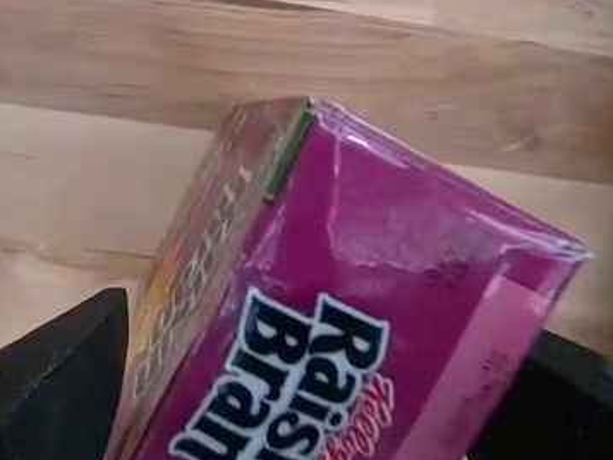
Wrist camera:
Find the distance between point (x=436, y=127) and the camera. A rough figure will do. -> 199 millimeters
How far is point (x=330, y=72) from where the picture was taken? A rough figure will do. -> 186 millimeters
Camera-wise, point (x=450, y=397) or point (x=112, y=88), which is closer? -> point (x=450, y=397)
